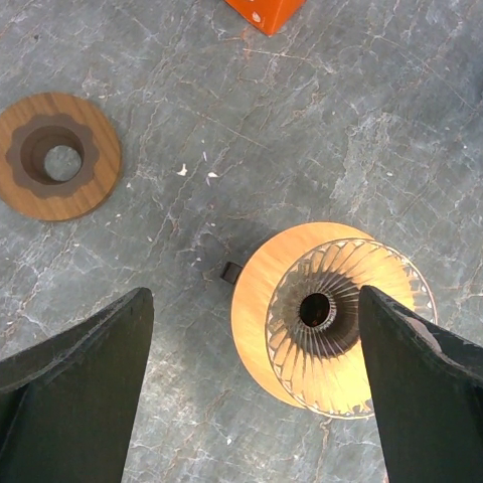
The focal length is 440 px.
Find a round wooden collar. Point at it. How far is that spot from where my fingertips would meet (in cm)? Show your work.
Where the fingertips would meet: pixel (253, 297), depth ≈ 14.9 cm
Round wooden collar: pixel (52, 120), depth ≈ 33.1 cm
Forward = object depth − fingertip depth = 33.1 − 14.9 = 18.2 cm
Right of the fingertips ≈ -15.6 cm
Down from the fingertips ≈ -11.2 cm
Straight-line distance = √(forward² + right² + down²) = √(18.2² + (-15.6)² + (-11.2)²) = 26.5 cm
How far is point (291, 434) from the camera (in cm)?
36.6
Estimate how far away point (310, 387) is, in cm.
27.0
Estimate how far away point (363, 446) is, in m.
0.37
